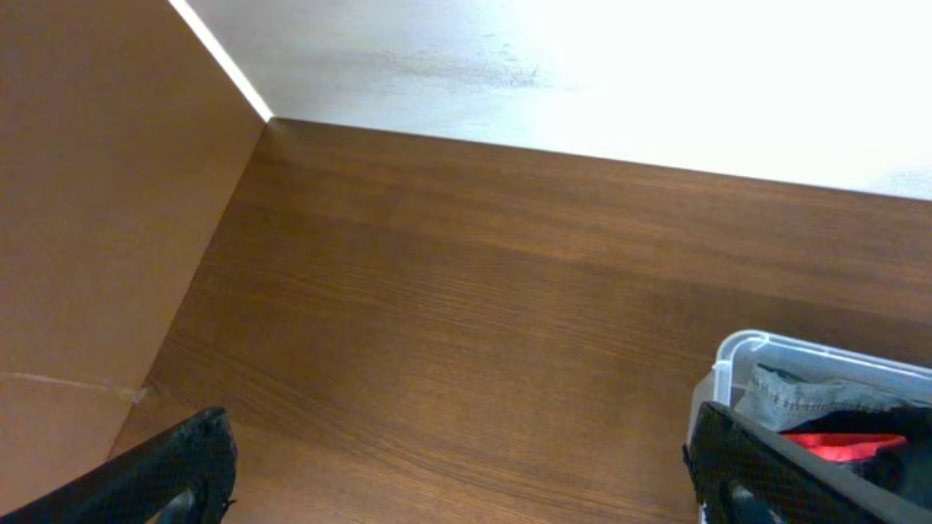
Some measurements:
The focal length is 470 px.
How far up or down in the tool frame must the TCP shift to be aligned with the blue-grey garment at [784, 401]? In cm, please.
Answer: It's 19.9cm down in the gripper's frame.
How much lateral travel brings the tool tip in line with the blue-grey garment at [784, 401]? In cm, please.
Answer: Around 25.9cm right.
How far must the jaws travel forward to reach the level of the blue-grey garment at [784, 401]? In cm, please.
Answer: 22.7cm along the approach axis.
